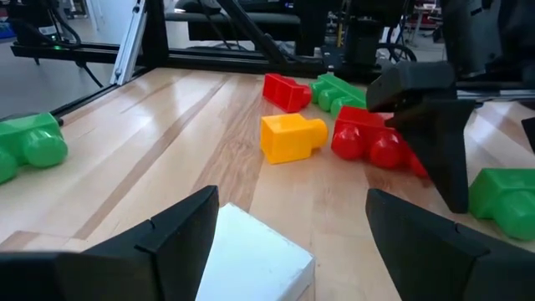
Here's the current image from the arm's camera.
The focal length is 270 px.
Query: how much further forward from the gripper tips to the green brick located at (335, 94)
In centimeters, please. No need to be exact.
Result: Approx. 23cm
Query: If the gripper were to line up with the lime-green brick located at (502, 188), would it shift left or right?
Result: Right
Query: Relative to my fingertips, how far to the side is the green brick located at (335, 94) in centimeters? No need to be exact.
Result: Right by 7cm
